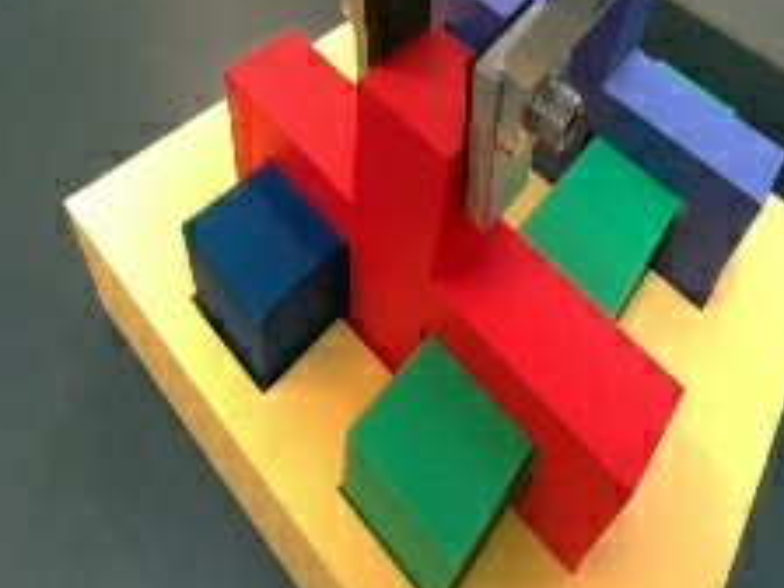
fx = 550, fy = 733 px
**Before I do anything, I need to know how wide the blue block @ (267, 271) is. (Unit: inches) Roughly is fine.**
2 in

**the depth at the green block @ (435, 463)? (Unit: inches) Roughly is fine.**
5 in

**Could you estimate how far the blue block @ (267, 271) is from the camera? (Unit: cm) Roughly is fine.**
16 cm

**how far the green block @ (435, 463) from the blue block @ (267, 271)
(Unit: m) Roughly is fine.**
0.06 m

